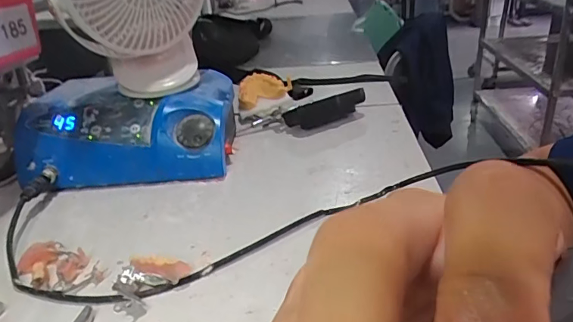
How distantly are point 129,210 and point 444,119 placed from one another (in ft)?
2.665

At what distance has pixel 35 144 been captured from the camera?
0.497 m

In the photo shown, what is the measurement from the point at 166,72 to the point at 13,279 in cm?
28.6

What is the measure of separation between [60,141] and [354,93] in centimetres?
36.6

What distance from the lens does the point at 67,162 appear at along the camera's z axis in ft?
1.626

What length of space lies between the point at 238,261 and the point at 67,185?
257mm

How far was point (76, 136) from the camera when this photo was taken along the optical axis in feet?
1.626

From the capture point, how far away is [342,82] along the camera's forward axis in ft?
2.654

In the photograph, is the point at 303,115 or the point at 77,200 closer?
the point at 77,200

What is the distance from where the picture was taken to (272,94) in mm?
676

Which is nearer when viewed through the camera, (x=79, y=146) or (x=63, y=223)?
(x=63, y=223)

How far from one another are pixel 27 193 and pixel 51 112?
0.107 m

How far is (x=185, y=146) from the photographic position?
19.15 inches

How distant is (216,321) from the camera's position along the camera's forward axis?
0.304 meters

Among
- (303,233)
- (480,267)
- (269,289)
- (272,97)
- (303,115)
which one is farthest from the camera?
(272,97)

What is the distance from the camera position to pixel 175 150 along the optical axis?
0.486 m

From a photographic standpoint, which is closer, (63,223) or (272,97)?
(63,223)

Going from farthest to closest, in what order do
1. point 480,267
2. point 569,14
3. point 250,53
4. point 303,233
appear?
point 569,14
point 250,53
point 303,233
point 480,267

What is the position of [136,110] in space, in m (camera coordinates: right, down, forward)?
(-0.169, -0.057, 0.510)

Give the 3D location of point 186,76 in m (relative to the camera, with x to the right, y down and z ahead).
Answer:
(-0.121, -0.102, 0.546)

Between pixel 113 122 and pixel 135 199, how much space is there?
9.9 centimetres

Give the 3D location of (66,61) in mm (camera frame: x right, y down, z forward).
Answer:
(-316, -143, 658)

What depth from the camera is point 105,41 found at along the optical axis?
47.1 centimetres
